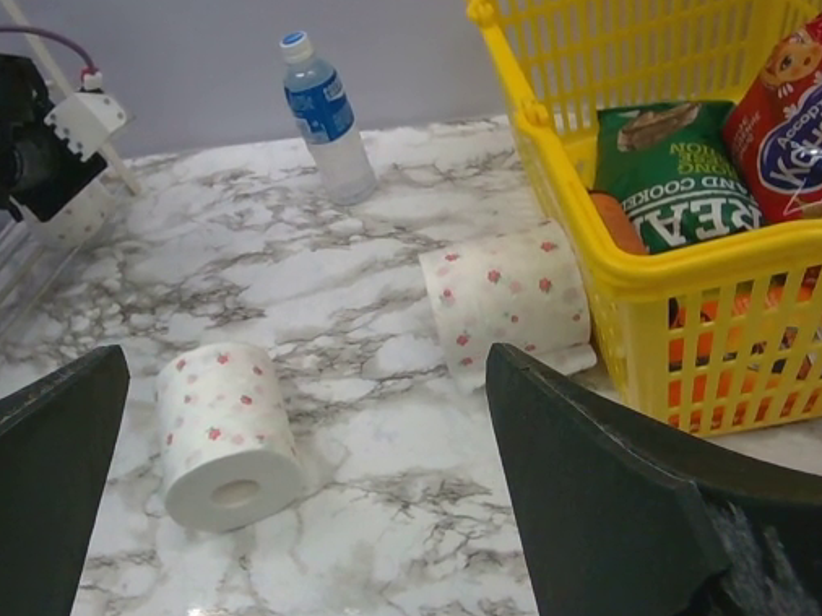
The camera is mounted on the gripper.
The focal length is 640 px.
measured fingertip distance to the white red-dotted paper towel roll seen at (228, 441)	0.345 metres
